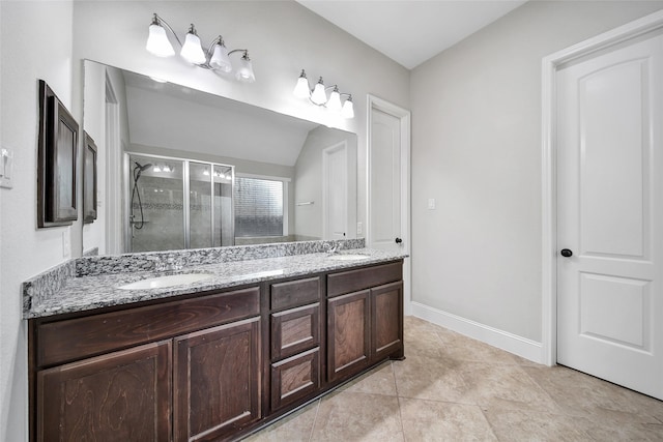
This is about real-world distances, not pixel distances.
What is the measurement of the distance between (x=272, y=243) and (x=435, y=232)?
1765 millimetres

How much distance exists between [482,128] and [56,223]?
296 centimetres

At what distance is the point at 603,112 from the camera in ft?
6.04

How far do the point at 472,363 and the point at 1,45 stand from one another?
2.91 metres

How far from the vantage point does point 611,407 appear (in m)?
1.60

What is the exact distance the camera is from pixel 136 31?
4.90 feet

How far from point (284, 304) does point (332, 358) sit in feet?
1.73

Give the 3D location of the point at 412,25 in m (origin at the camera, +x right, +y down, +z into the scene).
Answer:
(0.73, -1.75, 2.41)

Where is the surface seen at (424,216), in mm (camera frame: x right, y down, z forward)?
(1030, -46, 2988)

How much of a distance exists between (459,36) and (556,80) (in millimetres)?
990

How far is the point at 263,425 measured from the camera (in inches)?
56.9

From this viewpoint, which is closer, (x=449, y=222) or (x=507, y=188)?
(x=507, y=188)

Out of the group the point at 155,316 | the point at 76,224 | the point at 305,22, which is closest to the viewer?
the point at 155,316

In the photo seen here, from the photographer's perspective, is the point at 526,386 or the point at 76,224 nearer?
the point at 76,224

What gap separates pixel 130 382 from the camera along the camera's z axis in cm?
103

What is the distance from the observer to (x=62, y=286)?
114 centimetres

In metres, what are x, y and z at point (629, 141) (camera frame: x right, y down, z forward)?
(1.93, -0.52, 1.75)

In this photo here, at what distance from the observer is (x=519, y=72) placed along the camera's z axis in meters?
2.22

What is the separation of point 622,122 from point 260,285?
8.23 feet

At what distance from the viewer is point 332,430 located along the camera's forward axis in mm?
1438

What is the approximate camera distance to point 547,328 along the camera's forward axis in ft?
6.75

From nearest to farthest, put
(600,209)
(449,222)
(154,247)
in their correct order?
1. (154,247)
2. (600,209)
3. (449,222)

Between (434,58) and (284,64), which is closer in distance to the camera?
(284,64)
